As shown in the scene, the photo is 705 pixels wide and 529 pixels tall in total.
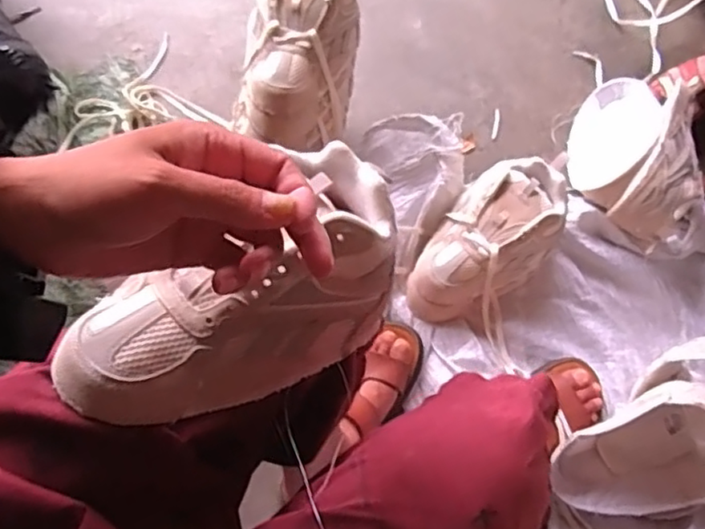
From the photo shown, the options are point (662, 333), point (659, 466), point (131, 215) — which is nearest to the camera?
point (131, 215)

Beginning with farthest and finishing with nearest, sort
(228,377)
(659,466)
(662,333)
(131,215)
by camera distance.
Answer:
(662,333) > (659,466) > (228,377) > (131,215)

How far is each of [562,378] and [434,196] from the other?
301 mm

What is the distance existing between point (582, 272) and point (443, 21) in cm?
49.3

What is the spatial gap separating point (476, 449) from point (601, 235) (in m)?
0.622

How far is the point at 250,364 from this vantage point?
39.6cm

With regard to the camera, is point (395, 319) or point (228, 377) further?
point (395, 319)

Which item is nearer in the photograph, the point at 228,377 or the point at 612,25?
the point at 228,377

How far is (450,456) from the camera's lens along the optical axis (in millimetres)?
347

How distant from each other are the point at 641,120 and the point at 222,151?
2.800ft

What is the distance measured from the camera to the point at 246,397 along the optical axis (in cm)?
40.1

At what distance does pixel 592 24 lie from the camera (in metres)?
1.042

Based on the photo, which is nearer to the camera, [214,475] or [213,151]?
[213,151]

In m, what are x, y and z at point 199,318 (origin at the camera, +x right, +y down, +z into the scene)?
(-0.093, 0.033, 0.381)

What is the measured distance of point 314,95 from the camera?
80.4 cm

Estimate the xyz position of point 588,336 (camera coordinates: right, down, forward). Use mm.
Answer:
(327, 100, 856)

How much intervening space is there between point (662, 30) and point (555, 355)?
578 millimetres

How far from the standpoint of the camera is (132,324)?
37.6 cm

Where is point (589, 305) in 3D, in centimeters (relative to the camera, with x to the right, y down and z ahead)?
(33.4, 5.8, 87.0)

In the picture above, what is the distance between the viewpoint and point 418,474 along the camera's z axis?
0.342 meters

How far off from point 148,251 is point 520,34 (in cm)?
90.3

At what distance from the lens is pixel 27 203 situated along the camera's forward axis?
0.878 ft

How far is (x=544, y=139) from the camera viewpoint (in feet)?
3.189
